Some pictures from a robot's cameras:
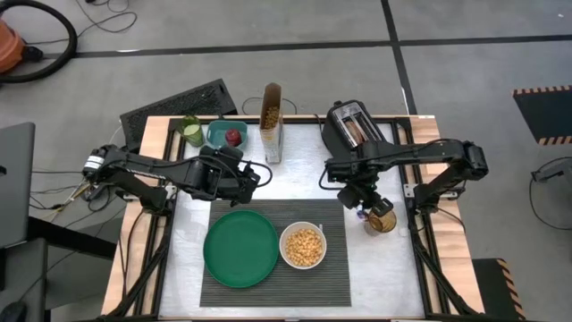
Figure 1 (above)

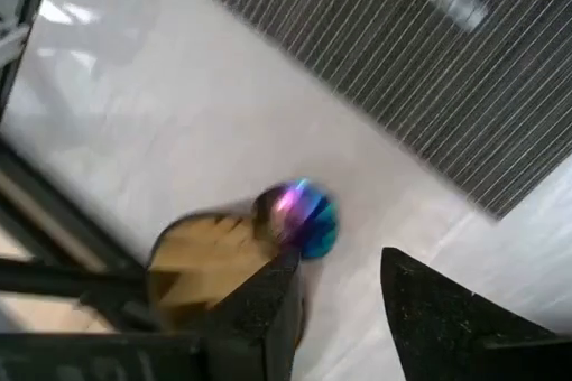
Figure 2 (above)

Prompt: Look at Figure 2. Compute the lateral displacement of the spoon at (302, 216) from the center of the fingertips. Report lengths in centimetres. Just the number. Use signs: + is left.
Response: 1.6

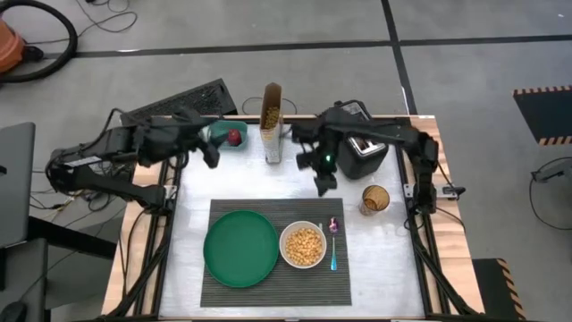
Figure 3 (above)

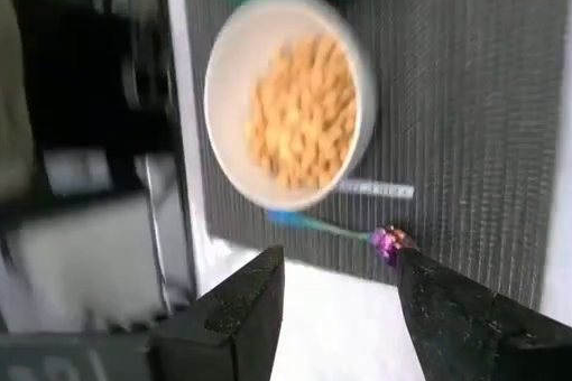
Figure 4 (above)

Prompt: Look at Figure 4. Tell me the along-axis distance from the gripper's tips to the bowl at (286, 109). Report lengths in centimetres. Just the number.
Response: 22.6

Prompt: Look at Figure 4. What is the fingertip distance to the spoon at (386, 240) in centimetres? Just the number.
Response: 21.1

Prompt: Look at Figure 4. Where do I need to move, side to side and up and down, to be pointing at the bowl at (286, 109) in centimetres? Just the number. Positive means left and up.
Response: [3.1, 2.1]

